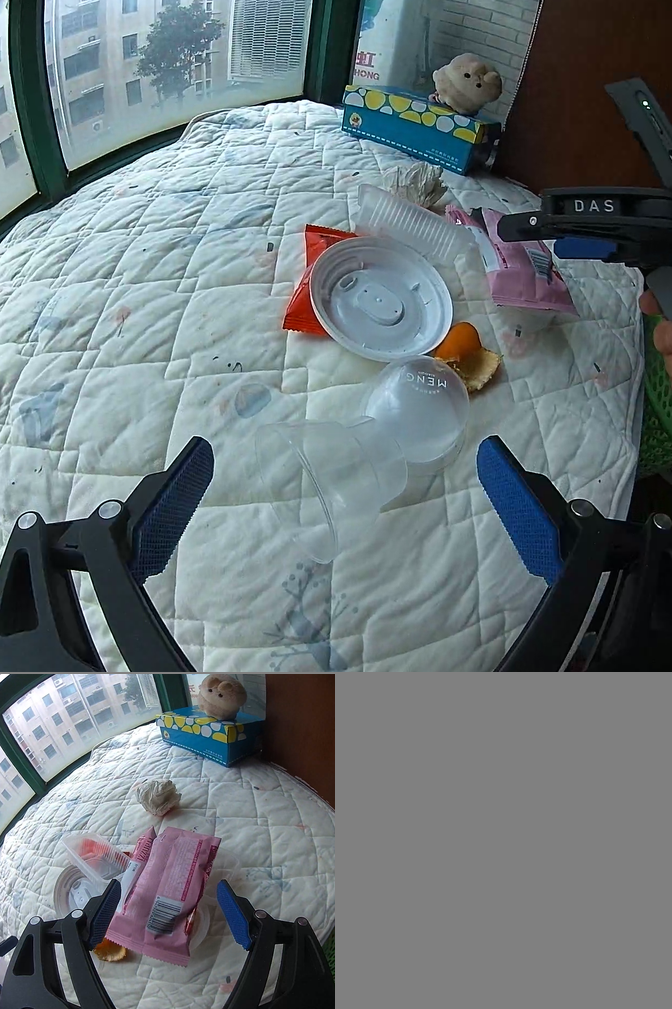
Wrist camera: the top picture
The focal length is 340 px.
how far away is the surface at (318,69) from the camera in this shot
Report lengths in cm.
60.0 cm
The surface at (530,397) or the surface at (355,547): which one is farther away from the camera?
the surface at (530,397)
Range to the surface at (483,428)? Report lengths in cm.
18.8 cm
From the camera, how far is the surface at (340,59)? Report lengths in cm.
59.5 cm
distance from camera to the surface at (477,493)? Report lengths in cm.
16.2 cm
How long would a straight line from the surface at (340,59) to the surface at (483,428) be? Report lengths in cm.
82.6 cm
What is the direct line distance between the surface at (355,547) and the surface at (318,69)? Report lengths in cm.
85.9 cm
